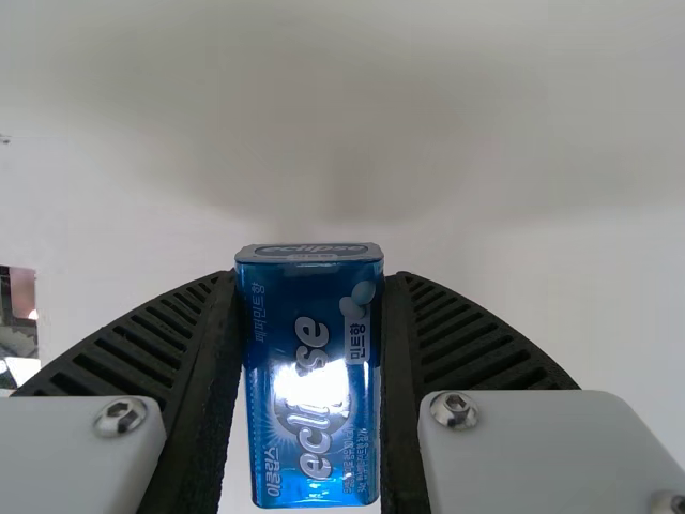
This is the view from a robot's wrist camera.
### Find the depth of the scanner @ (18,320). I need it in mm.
Somewhere near 191 millimeters.

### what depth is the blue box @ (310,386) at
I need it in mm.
The camera is 111 millimeters from the blue box @ (310,386).

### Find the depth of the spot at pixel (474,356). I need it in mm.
Maybe 83 millimeters.

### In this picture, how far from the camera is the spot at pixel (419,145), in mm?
Depth: 170 millimeters.

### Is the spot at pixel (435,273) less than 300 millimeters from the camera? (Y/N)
Y.

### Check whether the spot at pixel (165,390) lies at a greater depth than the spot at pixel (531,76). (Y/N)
N.

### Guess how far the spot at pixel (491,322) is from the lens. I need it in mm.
About 91 millimeters.

